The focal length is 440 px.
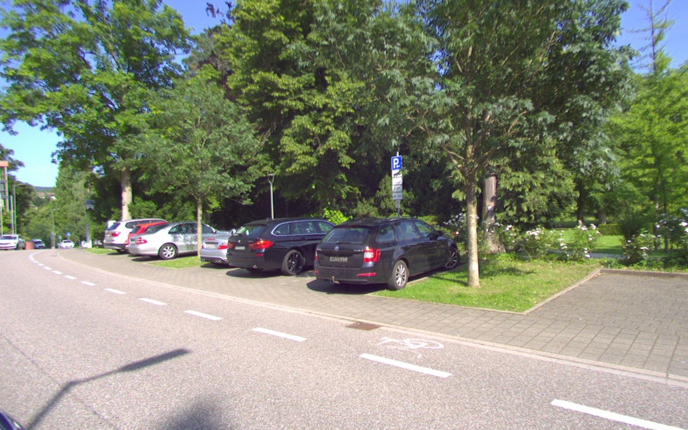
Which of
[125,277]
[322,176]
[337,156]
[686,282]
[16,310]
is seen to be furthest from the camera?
[322,176]

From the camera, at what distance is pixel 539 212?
19.8 meters

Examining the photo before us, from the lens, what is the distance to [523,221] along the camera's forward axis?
1966 centimetres

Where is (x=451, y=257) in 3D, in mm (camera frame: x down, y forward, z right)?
(1038, 10821, 2711)

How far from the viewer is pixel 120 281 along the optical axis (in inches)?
499

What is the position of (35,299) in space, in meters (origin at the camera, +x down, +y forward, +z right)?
(1.76, 9.64, -6.59)

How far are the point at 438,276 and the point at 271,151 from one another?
17520 millimetres

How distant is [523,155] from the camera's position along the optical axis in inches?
320

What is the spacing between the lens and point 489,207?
20864 millimetres

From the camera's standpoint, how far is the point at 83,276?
45.6 ft

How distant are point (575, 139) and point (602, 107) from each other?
2.09 ft

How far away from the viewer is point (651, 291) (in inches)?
288

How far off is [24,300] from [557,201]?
20.3 m

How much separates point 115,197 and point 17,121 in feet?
23.8

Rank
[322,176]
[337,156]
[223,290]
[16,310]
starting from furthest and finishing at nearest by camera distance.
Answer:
[322,176] > [337,156] > [223,290] > [16,310]

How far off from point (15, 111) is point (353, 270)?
28028 millimetres

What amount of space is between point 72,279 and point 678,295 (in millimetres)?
14984

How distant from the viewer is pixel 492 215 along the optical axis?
2078 centimetres

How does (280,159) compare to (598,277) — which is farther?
(280,159)

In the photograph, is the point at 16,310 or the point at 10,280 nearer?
the point at 16,310

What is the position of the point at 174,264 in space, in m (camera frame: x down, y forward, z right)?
(1.71, 15.79, -5.99)

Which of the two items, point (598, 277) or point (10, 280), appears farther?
point (10, 280)

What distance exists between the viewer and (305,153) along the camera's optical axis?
23.2 meters
